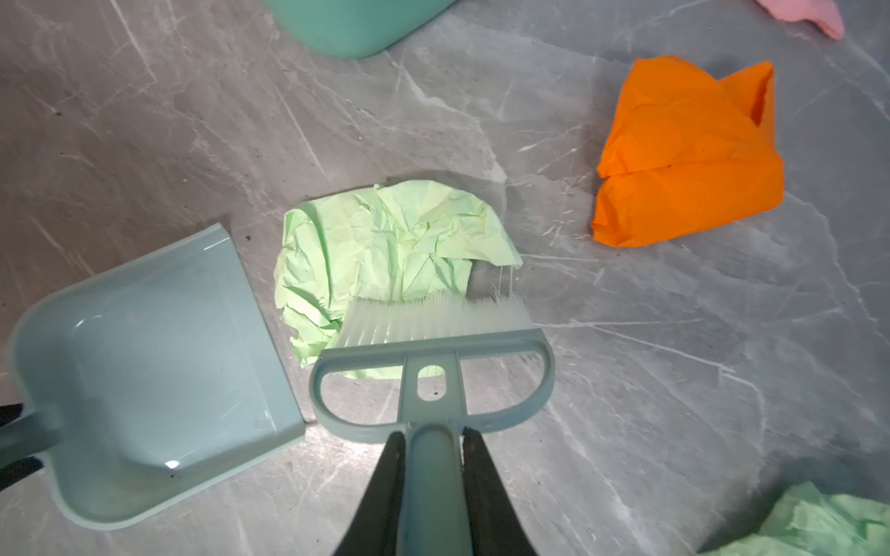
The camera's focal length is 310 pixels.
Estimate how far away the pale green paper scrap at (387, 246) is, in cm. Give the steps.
Actual span ≈ 13.8 cm
Endpoints: (274, 299), (484, 202)
Span in pixels = √((484 - 274)² + (299 - 202)²) = 231 px
Depth = focal length · actual span / span in pixels = 310 · 13.8 / 231 = 18.5 cm
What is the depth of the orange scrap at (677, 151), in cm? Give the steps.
Actual span ≈ 9.4 cm
Endpoints: (603, 151), (777, 151)
Span in pixels = 777 - 603 = 174 px
Depth = focal length · actual span / span in pixels = 310 · 9.4 / 174 = 16.7 cm
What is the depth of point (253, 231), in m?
0.197
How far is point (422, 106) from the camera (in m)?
0.198
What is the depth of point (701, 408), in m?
0.185
